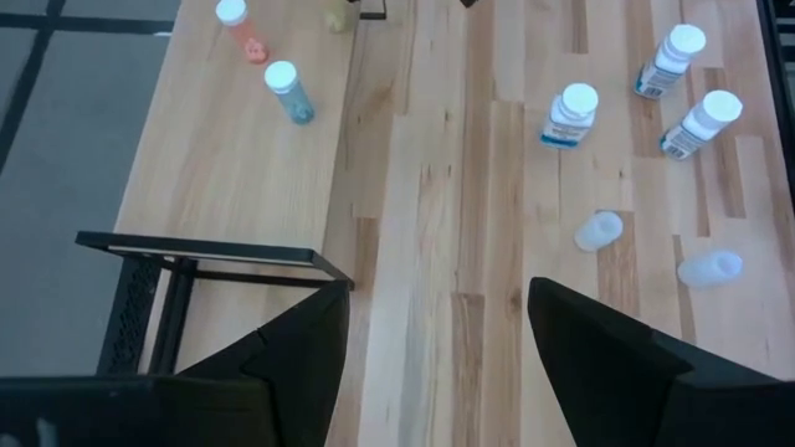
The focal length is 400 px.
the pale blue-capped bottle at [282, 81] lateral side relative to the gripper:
Left.
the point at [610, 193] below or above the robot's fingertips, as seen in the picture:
Above.
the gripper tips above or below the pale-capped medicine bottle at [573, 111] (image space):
Below.
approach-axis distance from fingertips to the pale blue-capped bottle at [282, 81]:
25.0 cm.
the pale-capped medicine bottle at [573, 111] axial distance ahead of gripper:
36.5 cm.
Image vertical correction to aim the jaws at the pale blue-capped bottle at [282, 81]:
Up.
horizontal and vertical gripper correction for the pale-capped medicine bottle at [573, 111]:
Right: 17.9 cm, then up: 2.6 cm.
